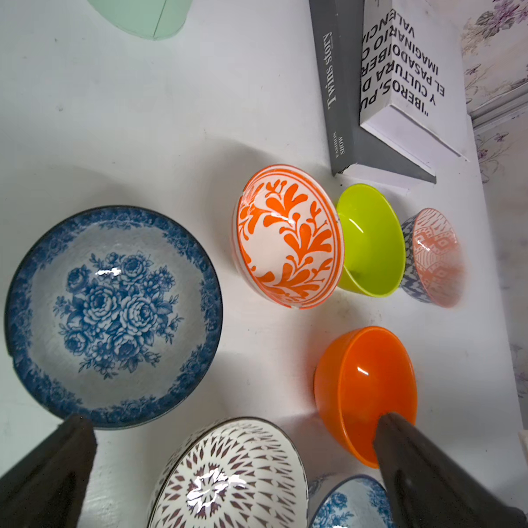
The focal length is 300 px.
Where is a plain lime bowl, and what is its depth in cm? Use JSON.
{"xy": [375, 250], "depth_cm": 34.7}
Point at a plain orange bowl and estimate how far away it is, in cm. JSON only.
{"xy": [366, 386], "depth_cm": 31.0}
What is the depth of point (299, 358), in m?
0.299
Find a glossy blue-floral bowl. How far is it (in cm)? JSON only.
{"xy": [114, 306], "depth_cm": 21.2}
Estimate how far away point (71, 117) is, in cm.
22.8
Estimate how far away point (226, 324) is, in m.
0.265
